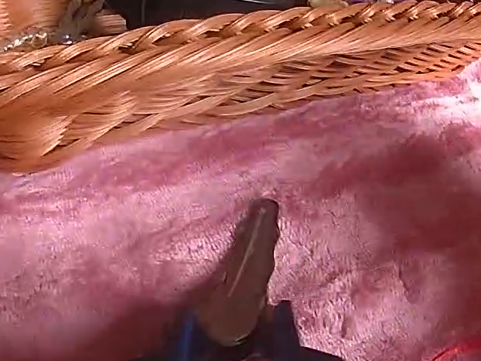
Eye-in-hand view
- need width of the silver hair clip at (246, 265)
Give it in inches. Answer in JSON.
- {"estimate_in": 0.6}
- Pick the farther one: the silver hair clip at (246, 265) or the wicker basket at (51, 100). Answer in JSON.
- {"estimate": "silver hair clip"}
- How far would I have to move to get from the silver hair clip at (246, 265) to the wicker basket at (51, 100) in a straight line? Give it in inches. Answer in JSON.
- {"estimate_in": 2.7}
